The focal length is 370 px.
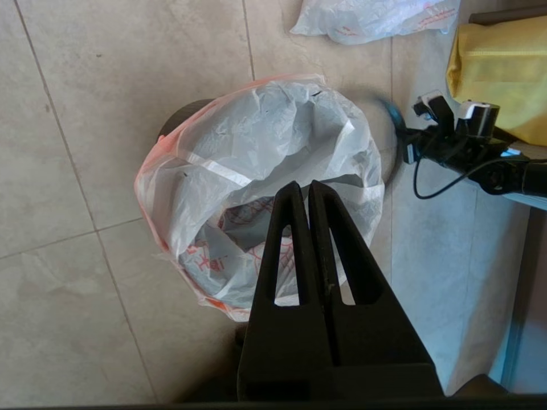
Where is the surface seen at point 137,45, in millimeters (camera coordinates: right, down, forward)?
(-197, -230, 536)

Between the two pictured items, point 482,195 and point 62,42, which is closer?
point 62,42

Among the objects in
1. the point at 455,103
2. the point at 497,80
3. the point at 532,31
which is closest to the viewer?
the point at 532,31

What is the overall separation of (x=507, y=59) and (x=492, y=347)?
40.61 inches

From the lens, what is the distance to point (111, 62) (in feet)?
1.74

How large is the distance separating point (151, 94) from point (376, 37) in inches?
15.48

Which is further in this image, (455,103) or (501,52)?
(455,103)

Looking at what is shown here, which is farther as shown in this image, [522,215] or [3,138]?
[522,215]

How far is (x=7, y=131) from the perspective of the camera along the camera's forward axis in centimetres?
50.0

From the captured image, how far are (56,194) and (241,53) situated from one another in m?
0.36

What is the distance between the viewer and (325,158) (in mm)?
419

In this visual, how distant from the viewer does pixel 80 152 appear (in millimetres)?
545

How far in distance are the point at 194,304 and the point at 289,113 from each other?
1.550 feet

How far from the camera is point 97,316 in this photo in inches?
24.82

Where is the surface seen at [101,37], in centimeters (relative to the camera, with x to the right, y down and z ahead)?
(-23.8, -23.2, 51.4)

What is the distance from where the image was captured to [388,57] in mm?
726

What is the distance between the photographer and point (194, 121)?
35.1 centimetres

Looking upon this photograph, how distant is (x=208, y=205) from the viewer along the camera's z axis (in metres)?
0.35

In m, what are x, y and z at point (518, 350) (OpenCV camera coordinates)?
(0.881, 0.524, 1.305)

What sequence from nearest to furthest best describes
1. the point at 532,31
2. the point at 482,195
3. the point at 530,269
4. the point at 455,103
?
the point at 532,31 → the point at 455,103 → the point at 482,195 → the point at 530,269

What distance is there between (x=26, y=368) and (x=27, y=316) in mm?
98

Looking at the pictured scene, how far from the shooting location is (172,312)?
0.69 m
